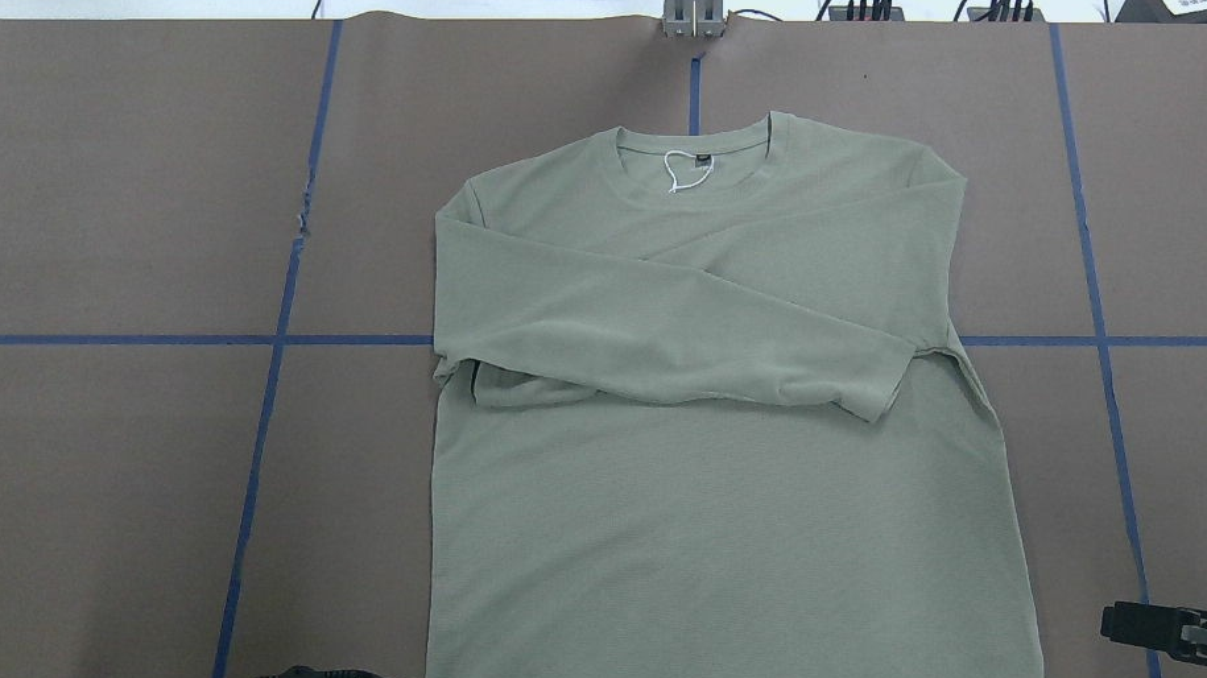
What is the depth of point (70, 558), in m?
0.817
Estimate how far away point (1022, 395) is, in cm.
88.6
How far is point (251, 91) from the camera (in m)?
0.995
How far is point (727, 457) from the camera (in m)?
0.856
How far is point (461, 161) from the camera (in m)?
0.974
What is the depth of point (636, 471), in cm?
84.9
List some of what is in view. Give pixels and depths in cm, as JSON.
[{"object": "aluminium frame post", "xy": [693, 5], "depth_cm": 99.0}]
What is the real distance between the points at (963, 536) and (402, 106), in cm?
73.3
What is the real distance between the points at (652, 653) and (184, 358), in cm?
53.8
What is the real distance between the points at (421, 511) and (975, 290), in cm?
57.7
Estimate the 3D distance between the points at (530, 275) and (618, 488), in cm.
24.4
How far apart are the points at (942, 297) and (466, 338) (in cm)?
45.8
